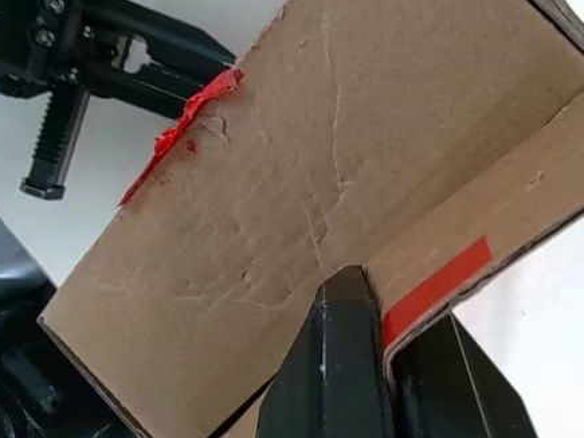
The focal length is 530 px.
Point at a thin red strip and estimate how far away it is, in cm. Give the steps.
Pixel: (435, 285)
Endpoints: (383, 332), (488, 244)
Apparent size = sqrt((488 - 383)**2 + (332 - 244)**2) = 137 px
Real size ~ 1.7 cm
Depth = focal length * real size / apparent size = 530 * 1.7 / 137 = 6.6 cm
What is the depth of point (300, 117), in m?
0.109
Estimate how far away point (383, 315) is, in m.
0.072
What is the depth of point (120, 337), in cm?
12.6
